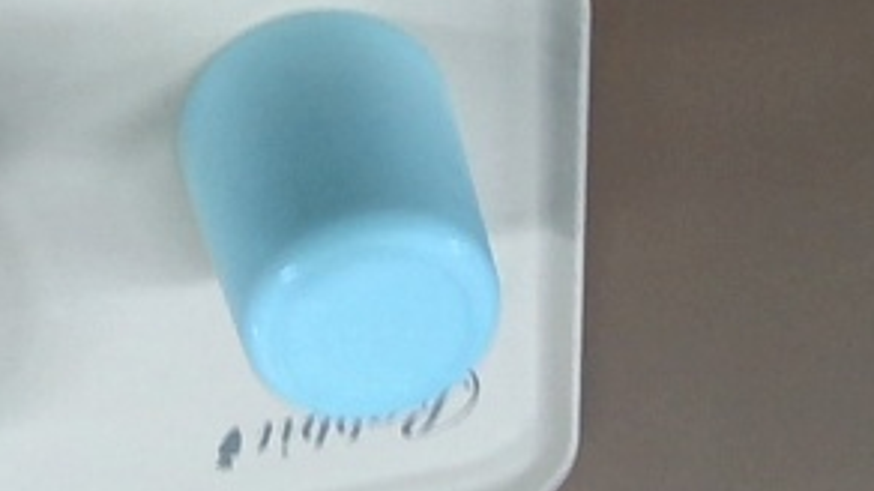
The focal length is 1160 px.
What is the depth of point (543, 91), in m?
0.323
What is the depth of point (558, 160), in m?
0.335
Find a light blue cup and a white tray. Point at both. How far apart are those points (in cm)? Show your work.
Light blue cup: pixel (324, 160), depth ~ 25.4 cm
White tray: pixel (91, 450), depth ~ 36.1 cm
Offset in the image plane ~ 11.8 cm
Depth offset = 36.1 - 25.4 = 10.7 cm
Straight-line distance = sqrt(offset in the image plane**2 + depth offset**2) = sqrt(11.8**2 + 10.7**2) = 15.9 cm
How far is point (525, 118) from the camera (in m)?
0.327
